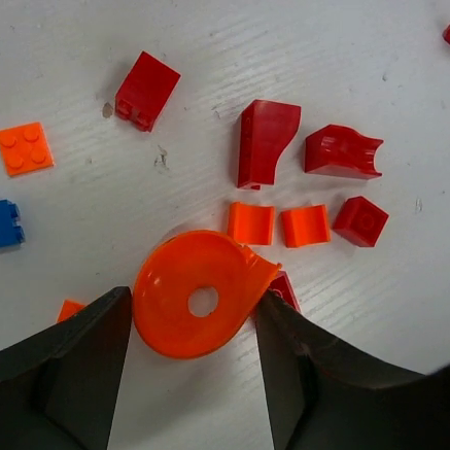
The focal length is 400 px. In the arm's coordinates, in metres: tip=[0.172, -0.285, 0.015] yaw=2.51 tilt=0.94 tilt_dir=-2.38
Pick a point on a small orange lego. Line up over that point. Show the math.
Small orange lego: pixel (22, 144)
Spot straight below the gripper: (196, 296)
Gap right in the image ≈ -0.062 m
Gap up in the image ≈ 0.055 m
Image right, in the arm's axes = (cos(yaw), sin(yaw)) = (cos(2.51), sin(2.51)) = (-0.807, 0.590)
Image up, in the arm's axes = (-sin(yaw), cos(yaw)) = (-0.590, -0.807)
Move = gap right * image right + gap up * image up = -0.062 * (-0.807, 0.590) + 0.055 * (-0.590, -0.807) = (0.018, -0.081) m
Goal = tip + move = (0.172, -0.285) + (0.018, -0.081) = (0.190, -0.366) m
Distance to move = sqrt(0.018^2 + (-0.081)^2) = 0.083 m
Already lined up (within 0.02 m)? 0.083 >= 0.02, so no
